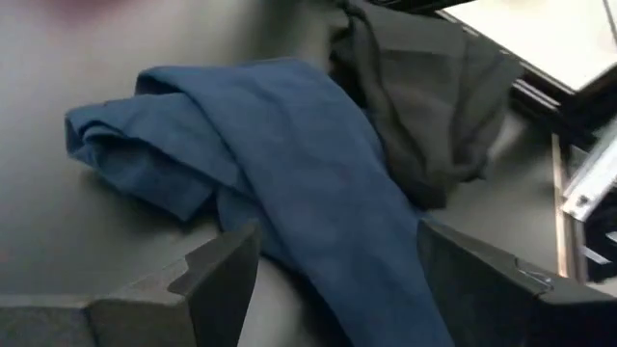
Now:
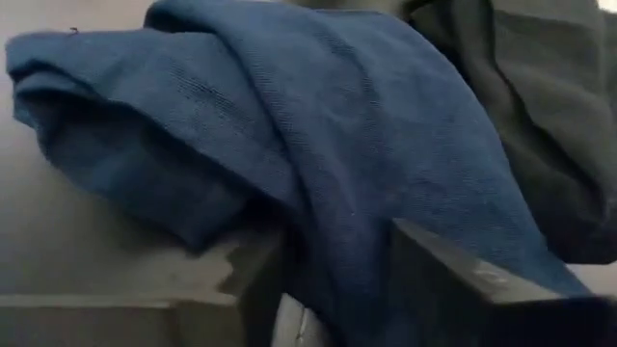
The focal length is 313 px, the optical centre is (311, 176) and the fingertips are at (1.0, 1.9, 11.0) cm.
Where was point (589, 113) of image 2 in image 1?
[428, 114]
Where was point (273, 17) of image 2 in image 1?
[220, 78]
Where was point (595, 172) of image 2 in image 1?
[426, 153]
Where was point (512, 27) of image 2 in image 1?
[393, 59]
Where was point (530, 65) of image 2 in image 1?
[404, 84]
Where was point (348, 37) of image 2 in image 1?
[269, 85]
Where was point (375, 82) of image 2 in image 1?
[287, 111]
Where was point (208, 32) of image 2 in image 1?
[179, 92]
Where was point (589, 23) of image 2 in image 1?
[447, 51]
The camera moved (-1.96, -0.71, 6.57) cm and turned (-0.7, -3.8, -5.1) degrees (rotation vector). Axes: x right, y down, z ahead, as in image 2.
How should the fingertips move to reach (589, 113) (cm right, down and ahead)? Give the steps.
Match in image 1: (428, 114)
Lens distortion: small
With the camera's turn undone = (428, 114) rotated by (0.7, 3.8, 5.1) degrees = (458, 120)
Parallax in x = 458 - 589 = -131 px
Pixels from centre = 458 - 311 = 147 px
Depth = (focal length · move right - pixels from centre · move ahead) / parallax = (313 · (-1.96) - 147 · 6.57) / (-131) = (-613.48 - 965.79) / (-131) = -1579.27 / (-131) = 12.1 cm
Right of the camera ≈ 10.9 cm
Down from the camera ≈ -2.5 cm
From the fingertips = (right, down, depth) - fingertips = (10.9, -2.5, 12.1) - (1.0, 1.9, 11.0) = (9.9, -4.4, 1.1) cm
Between the fingers? no
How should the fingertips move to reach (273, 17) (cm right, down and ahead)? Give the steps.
Match in image 1: (220, 78)
Lens distortion: small
With the camera's turn undone = (220, 78) rotated by (0.7, 3.8, 5.1) degrees = (251, 69)
Parallax in y = 69 - 17 = 52 px
Pixels from centre = 69 - 176 = -107 px
Depth = (focal length · move down - pixels from centre · move ahead) / parallax = (313 · (-0.71) - (-107) · 6.57) / 52 = (-222.23 - (-702.99)) / 52 = 480.76 / 52 = 9.2 cm
Right of the camera = (x - centre x) · depth / focal length = (273 - 311) · 9.2 / 313 = -1.1 cm
Down from the camera = (y - centre y) · depth / focal length = (17 - 176) · 9.2 / 313 = -4.7 cm
From the fingertips = (right, down, depth) - fingertips = (-1.1, -4.7, 9.2) - (1.0, 1.9, 11.0) = (-2.1, -6.6, -1.8) cm
Between the fingers? no
